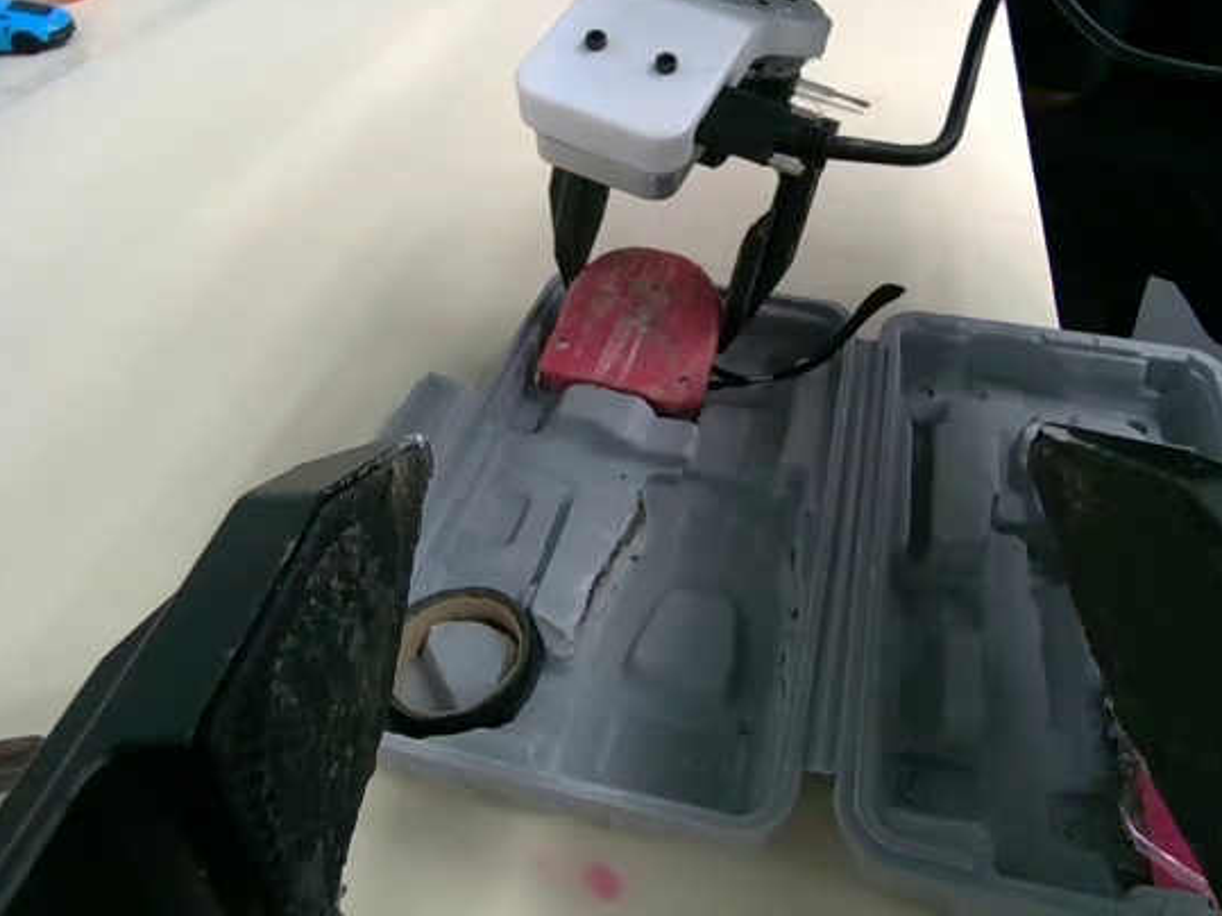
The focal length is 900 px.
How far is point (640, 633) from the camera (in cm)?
24.1
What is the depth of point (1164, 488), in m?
0.077
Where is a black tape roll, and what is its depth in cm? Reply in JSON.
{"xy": [472, 604], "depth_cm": 24.2}
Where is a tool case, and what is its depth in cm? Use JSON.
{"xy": [790, 586], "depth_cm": 24.8}
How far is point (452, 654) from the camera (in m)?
0.234
